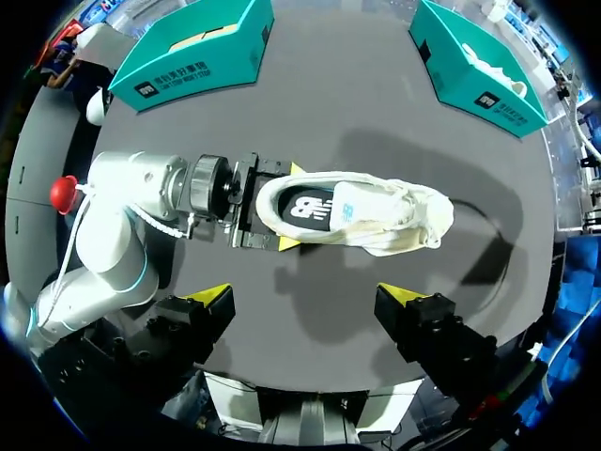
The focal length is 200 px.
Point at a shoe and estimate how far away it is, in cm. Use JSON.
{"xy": [382, 216], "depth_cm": 20.6}
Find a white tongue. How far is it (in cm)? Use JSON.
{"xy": [358, 202], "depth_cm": 21.0}
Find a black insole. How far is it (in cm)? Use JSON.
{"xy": [303, 206], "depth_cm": 27.0}
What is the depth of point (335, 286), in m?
0.30
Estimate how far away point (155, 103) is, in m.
0.34
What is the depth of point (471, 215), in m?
0.29
